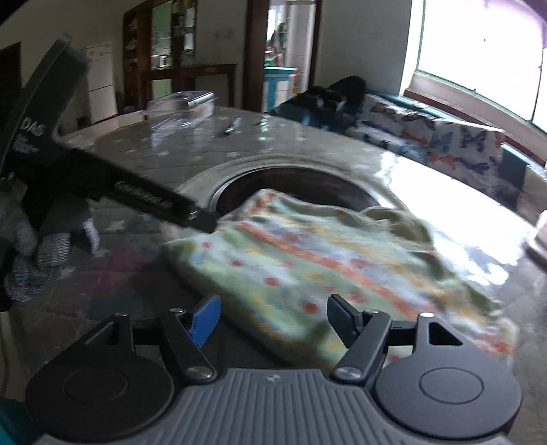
Input: How far does the camera sit from pixel (209, 120)?
A: 3.5 feet B: 2.0 feet
Output: B
Input: Quick one: depth of pixel (348, 78)?
A: 5.3 feet B: 10.9 feet
Output: A
Input: How far away does pixel (352, 87) sit from the point where this was shot?
A: 5.3 feet B: 8.6 feet
Output: A
Input: How far is pixel (376, 64) from me, looking through this camera?
A: 5.1 feet B: 8.4 feet
Output: A
Input: distance from camera to pixel (58, 257)?
A: 0.4 feet B: 0.8 feet
Output: A
Input: depth from camera for pixel (461, 172)
A: 7.6 feet B: 4.4 feet C: 13.2 feet
Output: B
